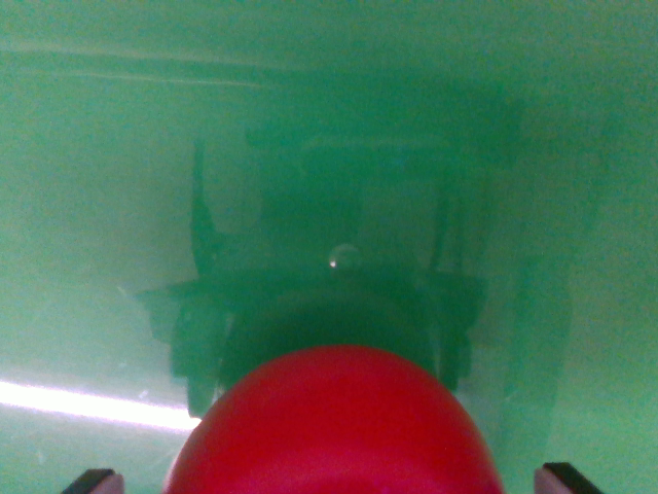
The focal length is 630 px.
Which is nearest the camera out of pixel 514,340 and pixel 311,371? pixel 311,371
